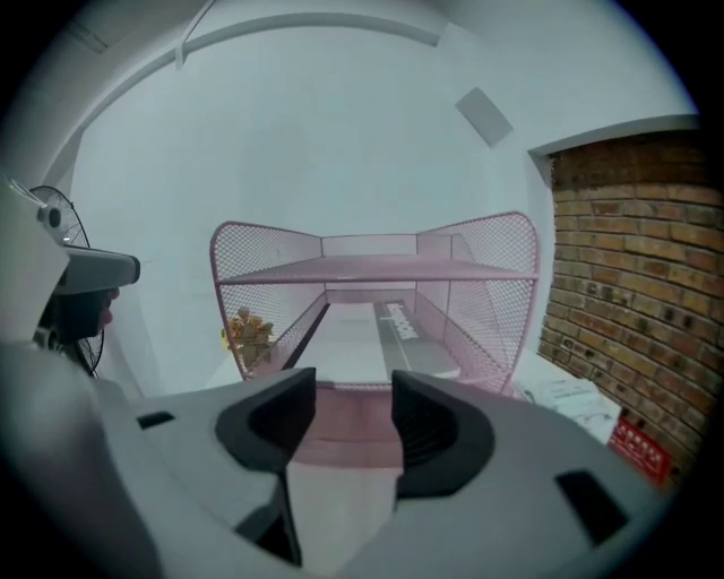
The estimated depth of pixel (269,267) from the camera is 0.18 meters.
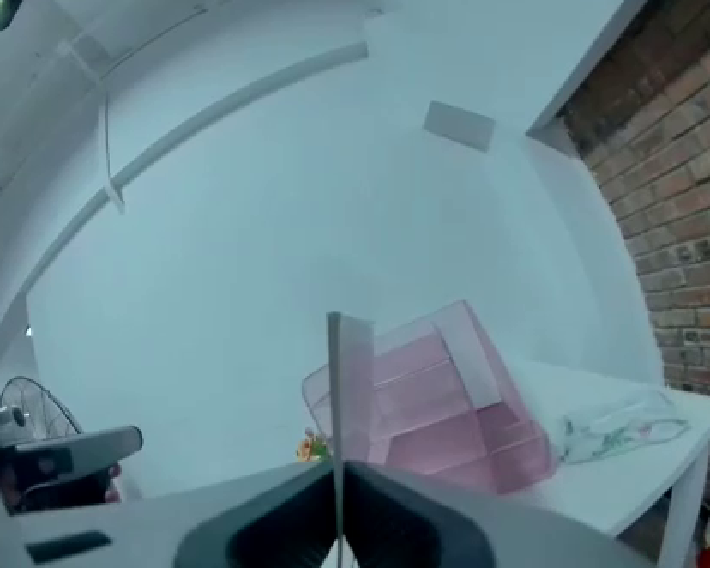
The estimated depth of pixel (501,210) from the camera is 0.79 meters.
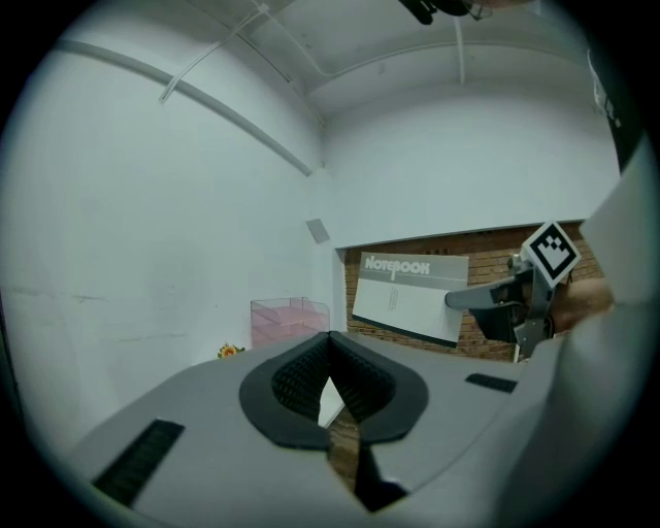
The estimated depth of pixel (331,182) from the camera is 1.35 meters.
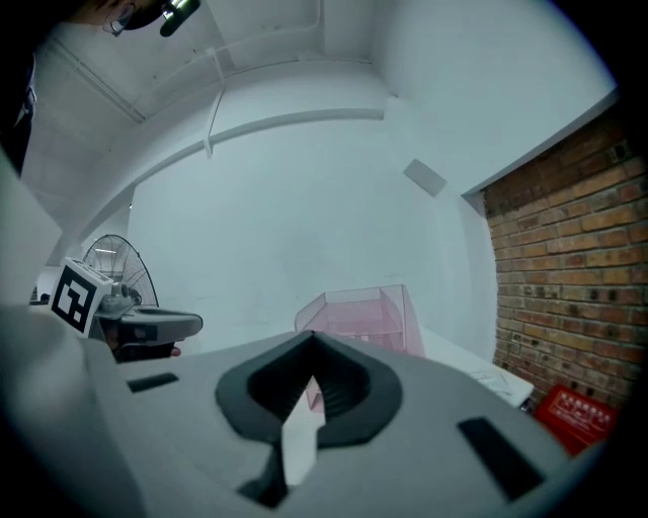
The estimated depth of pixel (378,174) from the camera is 0.75 meters.
